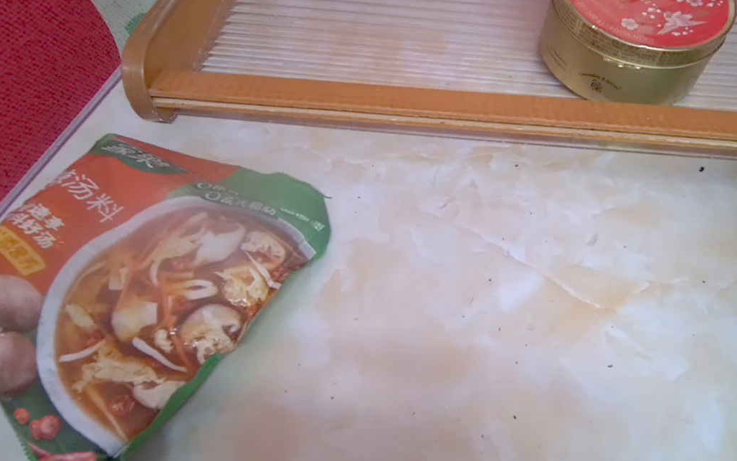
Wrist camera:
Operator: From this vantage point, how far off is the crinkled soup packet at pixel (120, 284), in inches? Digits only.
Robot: 7.1
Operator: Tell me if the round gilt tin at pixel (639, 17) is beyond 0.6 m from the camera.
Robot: Nope.
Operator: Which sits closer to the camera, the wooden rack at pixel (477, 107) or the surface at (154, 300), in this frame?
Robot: surface at (154, 300)
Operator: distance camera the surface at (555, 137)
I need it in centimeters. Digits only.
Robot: 23.6
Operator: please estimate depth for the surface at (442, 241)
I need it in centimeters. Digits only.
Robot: 21.7
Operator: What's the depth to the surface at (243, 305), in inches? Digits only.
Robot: 7.4
